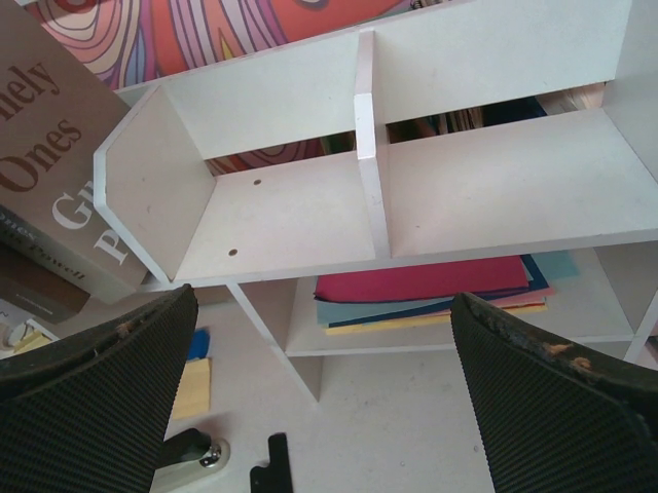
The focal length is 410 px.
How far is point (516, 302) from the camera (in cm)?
37.8
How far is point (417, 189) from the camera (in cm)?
33.7
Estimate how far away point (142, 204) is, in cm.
31.7
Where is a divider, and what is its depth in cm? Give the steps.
Position in the image: (154, 184)
Edges: (113, 131), (196, 226)
Span in the image = sqrt((196 - 113)^2 + (226 - 131)^2) = 126 px
Actual span: about 11.0 cm
Depth = focal length * actual span / span in the image = 410 * 11.0 / 126 = 35.8 cm
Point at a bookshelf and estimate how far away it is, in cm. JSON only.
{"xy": [558, 182], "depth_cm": 30.1}
